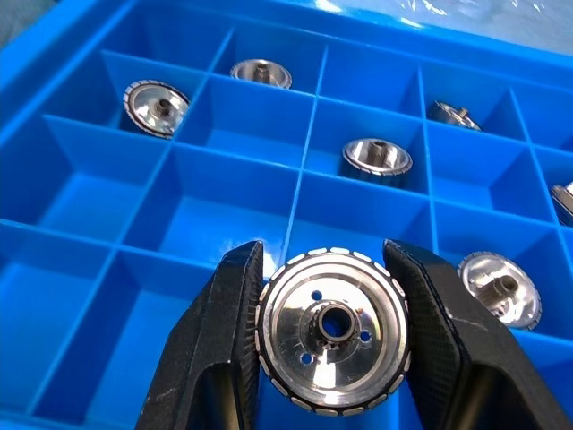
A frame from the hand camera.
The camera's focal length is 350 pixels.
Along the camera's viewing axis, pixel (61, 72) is 15.0 cm out.
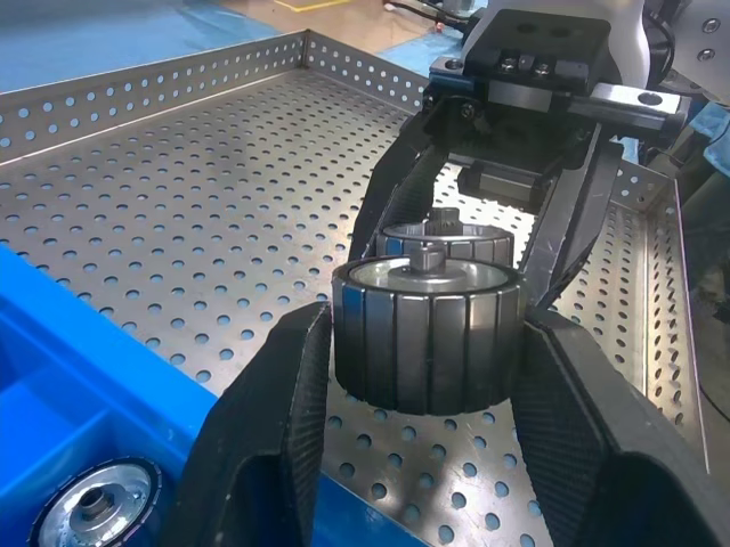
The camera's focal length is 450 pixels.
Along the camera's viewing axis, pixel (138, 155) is 31.8 cm out.
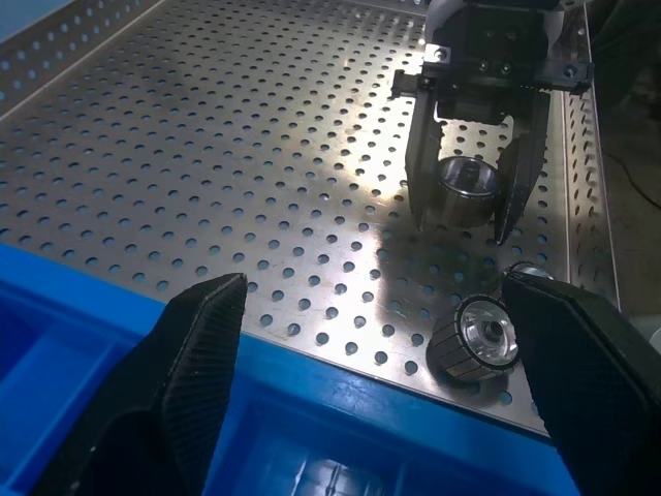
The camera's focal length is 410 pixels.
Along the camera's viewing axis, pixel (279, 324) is 20.9 cm out.
